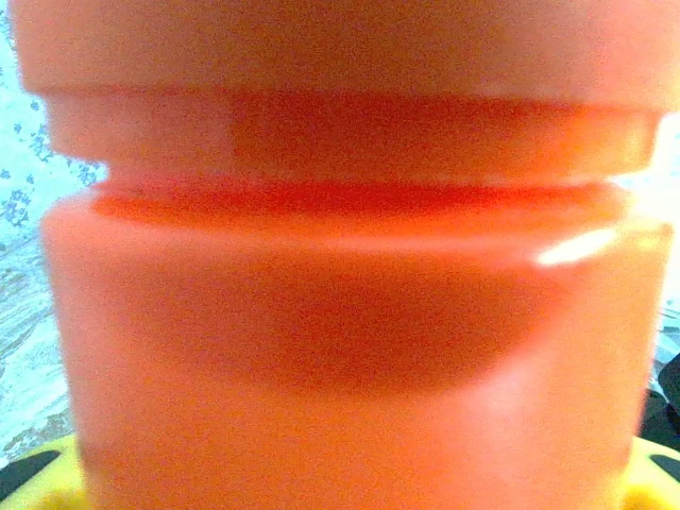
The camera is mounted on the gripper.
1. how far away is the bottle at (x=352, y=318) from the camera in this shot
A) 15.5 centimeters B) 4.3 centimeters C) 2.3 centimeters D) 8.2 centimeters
B) 4.3 centimeters
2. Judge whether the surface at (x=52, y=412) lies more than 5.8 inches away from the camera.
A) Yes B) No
A) Yes
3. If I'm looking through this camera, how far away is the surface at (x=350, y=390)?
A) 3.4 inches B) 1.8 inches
B) 1.8 inches
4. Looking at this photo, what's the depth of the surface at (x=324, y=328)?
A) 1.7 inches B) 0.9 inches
A) 1.7 inches
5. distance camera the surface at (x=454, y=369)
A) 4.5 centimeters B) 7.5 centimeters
A) 4.5 centimeters
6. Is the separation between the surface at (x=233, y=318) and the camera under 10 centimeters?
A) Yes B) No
A) Yes
